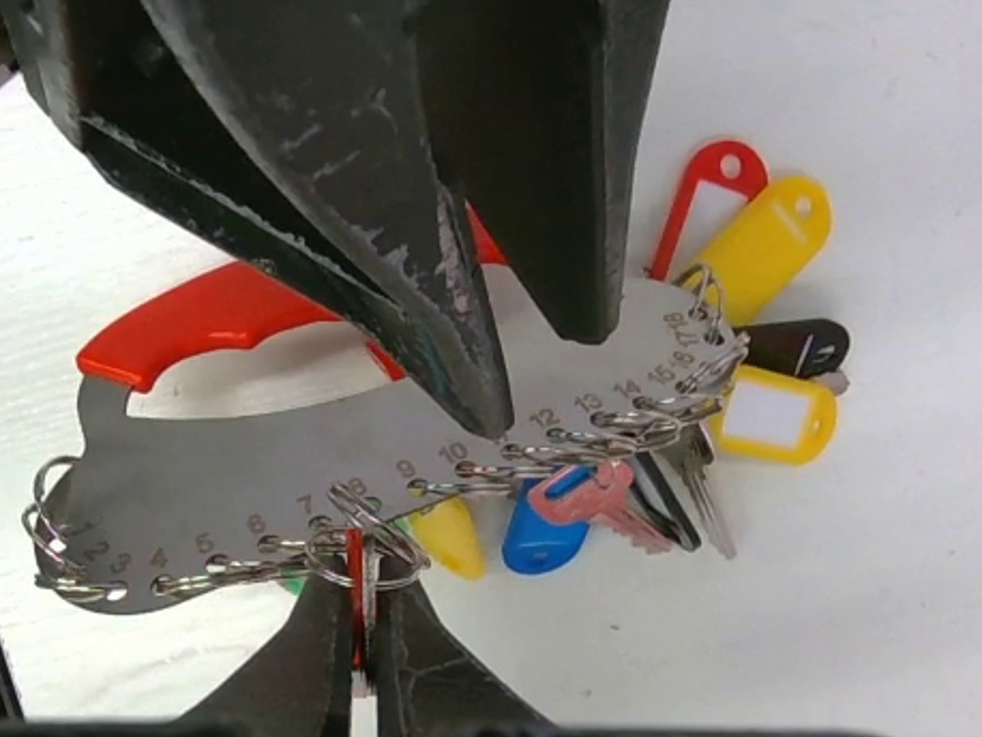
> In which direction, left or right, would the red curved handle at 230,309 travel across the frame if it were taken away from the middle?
left
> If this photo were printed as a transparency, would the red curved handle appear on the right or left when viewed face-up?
left
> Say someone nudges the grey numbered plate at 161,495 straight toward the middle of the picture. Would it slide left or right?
right
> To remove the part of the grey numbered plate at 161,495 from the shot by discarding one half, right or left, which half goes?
left
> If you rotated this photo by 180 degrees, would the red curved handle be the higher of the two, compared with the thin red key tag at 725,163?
yes
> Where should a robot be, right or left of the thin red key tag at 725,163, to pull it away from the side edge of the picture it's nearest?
left
